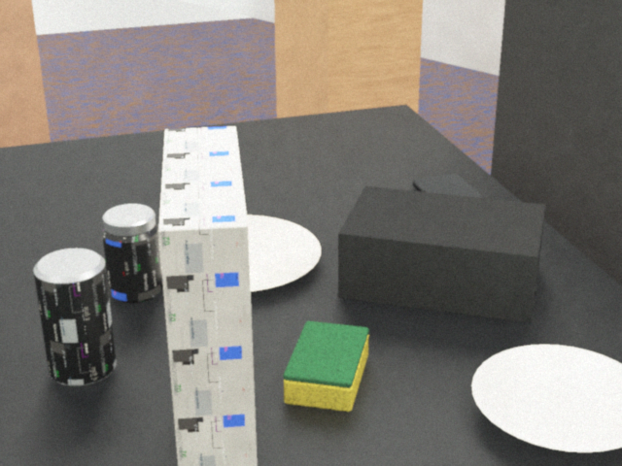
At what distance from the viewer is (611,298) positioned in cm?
110.1

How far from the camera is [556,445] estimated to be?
2.793ft

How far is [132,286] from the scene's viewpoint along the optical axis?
3.549 ft

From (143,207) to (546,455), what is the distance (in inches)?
19.98

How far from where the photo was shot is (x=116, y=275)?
107.9cm

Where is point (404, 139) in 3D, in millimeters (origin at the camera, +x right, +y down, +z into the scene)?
(148, -148, 1548)

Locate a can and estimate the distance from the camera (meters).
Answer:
[75,316], 0.916 meters

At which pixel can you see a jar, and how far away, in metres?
(132, 252), 1.063 metres

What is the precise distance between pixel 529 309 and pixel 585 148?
20.83 inches

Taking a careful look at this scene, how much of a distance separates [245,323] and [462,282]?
1.327 feet

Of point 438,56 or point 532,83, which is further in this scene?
point 438,56

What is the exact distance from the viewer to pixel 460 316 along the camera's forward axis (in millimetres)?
1070

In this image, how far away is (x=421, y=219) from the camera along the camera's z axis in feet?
3.601

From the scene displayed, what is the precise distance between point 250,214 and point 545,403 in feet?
1.711

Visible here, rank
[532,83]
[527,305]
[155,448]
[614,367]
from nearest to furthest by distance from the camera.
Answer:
[155,448] → [614,367] → [527,305] → [532,83]

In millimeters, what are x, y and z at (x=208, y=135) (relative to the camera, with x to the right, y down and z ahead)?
(-87, -83, 832)

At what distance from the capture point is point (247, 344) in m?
0.718

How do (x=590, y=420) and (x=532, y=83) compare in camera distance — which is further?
(x=532, y=83)

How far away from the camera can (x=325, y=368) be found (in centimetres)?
92.3
